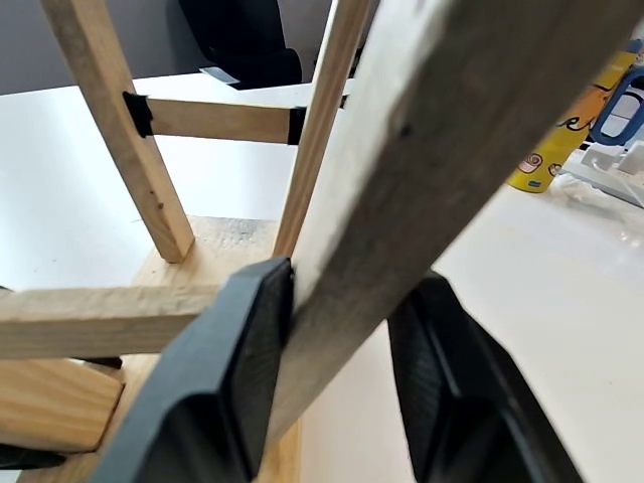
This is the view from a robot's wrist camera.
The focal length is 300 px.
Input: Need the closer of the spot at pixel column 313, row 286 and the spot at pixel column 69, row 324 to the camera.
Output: The spot at pixel column 313, row 286
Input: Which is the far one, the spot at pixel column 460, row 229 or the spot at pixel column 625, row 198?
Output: The spot at pixel column 625, row 198
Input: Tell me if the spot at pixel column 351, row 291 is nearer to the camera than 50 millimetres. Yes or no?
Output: No
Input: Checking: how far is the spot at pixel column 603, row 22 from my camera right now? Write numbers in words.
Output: Thirty-nine millimetres
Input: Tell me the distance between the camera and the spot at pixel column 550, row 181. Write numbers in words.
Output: Four hundred thirty-six millimetres
